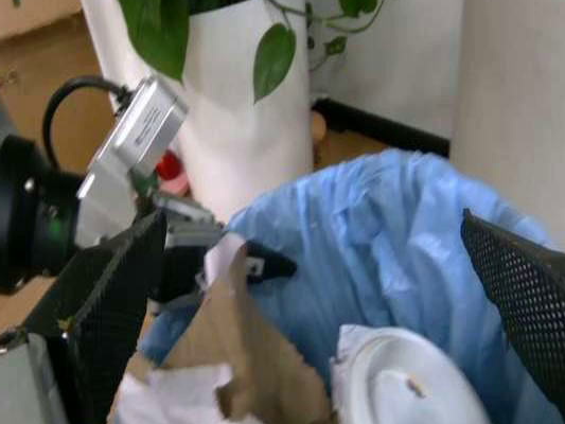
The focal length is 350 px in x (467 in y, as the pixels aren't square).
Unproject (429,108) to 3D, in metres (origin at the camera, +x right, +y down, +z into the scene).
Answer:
(0.382, -0.201, 0.899)

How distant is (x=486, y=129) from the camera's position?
316mm

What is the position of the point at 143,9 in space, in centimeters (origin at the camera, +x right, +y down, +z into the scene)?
(-21.2, -23.3, 52.2)

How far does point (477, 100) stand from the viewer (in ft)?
1.075

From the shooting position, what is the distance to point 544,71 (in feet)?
0.798

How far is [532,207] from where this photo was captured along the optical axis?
0.275 meters

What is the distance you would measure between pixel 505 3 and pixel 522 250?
9.68 inches

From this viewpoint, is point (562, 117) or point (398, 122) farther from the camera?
point (398, 122)

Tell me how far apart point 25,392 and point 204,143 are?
722 millimetres

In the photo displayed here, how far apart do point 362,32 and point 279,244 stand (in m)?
0.824

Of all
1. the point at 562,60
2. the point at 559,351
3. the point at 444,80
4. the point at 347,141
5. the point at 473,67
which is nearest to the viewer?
the point at 559,351

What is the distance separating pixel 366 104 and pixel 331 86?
0.442 ft

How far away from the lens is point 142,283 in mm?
99

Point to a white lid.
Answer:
(407, 396)

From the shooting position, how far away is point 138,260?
97mm

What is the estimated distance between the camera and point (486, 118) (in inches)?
12.36

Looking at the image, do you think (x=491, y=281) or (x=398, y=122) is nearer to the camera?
(x=491, y=281)

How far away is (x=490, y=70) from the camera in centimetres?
30.0
